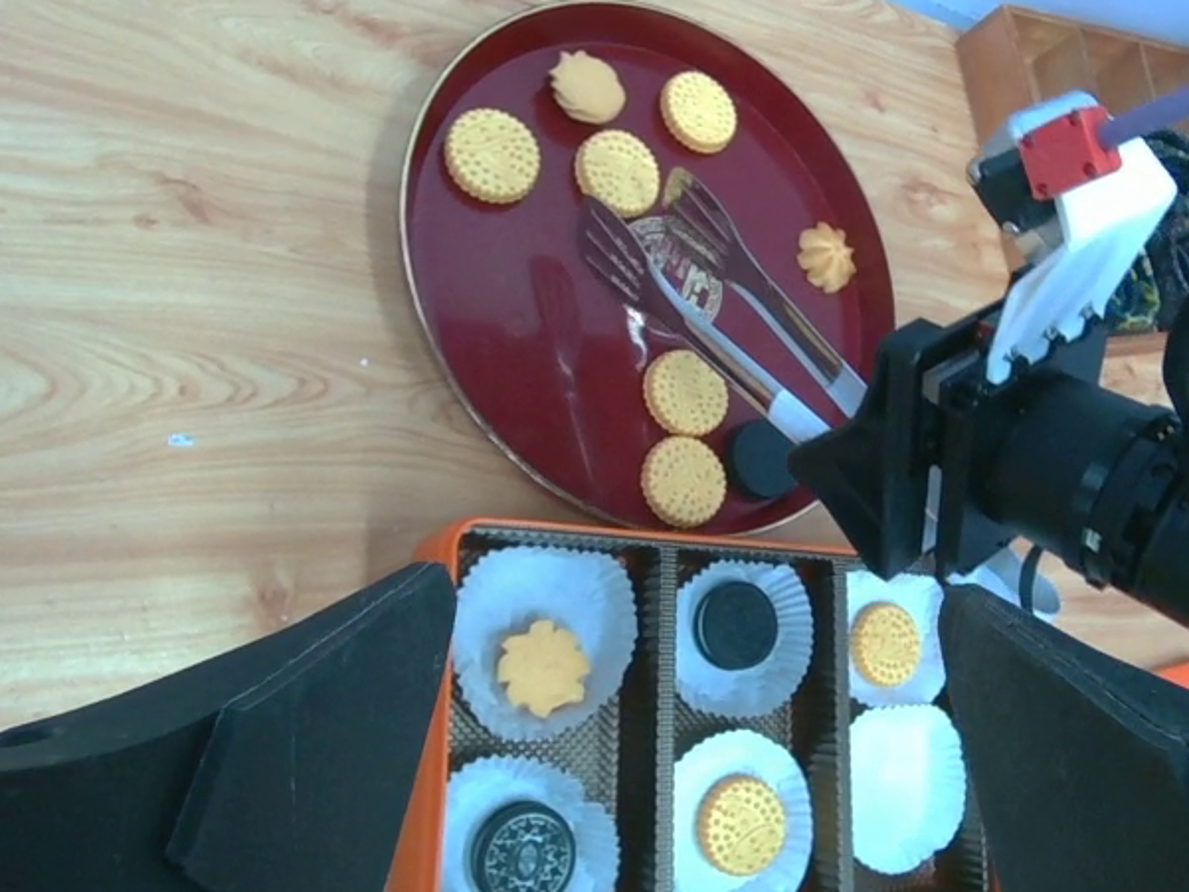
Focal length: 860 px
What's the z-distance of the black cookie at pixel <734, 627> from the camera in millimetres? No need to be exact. 451 mm.
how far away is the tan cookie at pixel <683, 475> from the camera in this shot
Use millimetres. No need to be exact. 452 mm.
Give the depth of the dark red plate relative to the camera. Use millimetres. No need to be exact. 433 mm.
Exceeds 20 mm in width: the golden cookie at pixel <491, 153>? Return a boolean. True
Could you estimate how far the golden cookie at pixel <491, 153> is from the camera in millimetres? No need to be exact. 426 mm.
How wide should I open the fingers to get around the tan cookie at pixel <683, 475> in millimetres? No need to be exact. 48 mm.
